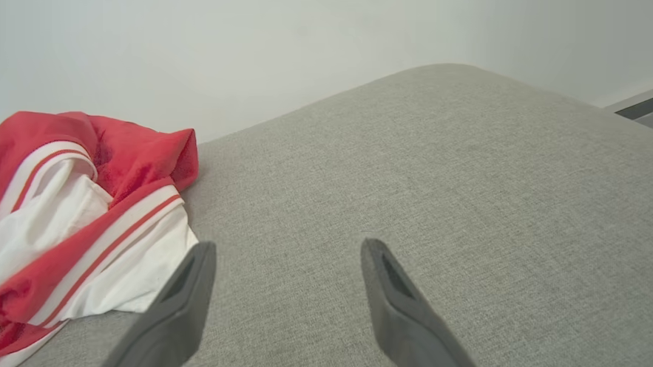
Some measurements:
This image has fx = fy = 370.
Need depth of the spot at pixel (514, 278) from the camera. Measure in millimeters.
About 188 millimeters.

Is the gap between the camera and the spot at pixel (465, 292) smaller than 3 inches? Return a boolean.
False

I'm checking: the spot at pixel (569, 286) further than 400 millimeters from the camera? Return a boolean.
False

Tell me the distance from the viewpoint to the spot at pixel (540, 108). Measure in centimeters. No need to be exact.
It's roughly 34 centimeters from the lens.

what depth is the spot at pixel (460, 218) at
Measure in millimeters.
The depth is 230 millimeters.

